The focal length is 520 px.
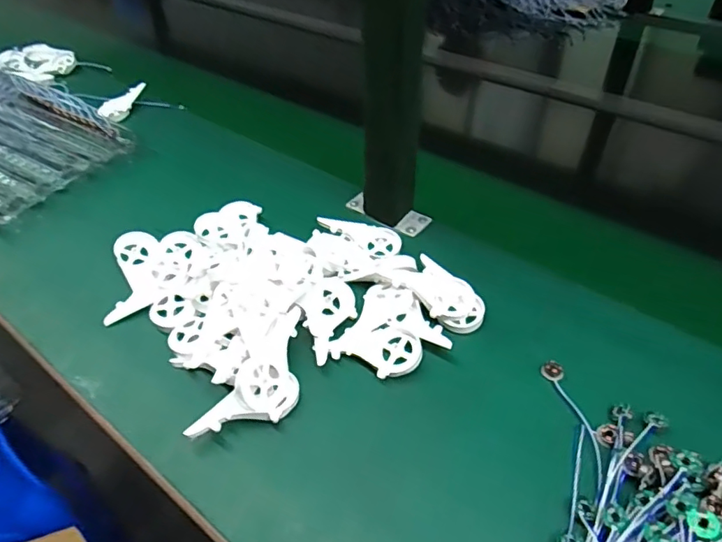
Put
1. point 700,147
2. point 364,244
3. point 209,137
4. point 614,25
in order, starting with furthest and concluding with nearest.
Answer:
point 700,147 → point 614,25 → point 209,137 → point 364,244

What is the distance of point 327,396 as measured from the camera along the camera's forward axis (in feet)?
1.452

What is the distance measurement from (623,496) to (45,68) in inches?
42.09

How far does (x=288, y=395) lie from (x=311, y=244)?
176 millimetres

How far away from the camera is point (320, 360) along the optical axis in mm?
456

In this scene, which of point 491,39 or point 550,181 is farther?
point 550,181

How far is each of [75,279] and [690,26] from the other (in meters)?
1.230

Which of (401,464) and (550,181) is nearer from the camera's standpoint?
(401,464)

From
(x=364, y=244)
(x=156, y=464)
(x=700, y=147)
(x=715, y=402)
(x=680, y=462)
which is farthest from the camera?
(x=700, y=147)

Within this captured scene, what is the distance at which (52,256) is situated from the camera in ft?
1.963

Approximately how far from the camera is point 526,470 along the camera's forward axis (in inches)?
15.32

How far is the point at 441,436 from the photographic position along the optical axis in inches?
16.37

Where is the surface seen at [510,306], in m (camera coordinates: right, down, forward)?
(0.152, 0.036, 0.531)

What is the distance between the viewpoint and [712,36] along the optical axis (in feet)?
3.548

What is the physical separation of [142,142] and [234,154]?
133 mm

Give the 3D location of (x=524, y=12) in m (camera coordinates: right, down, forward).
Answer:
(0.349, -0.550, 1.116)

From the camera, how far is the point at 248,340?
0.453 meters

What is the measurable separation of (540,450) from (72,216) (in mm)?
586

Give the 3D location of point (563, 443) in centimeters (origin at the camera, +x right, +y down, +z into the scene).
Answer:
(15.5, 13.2, 39.9)

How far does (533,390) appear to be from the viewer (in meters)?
0.437

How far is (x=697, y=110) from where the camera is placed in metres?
1.230

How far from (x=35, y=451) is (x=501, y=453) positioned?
1.153 m

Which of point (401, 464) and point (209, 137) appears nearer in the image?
point (401, 464)
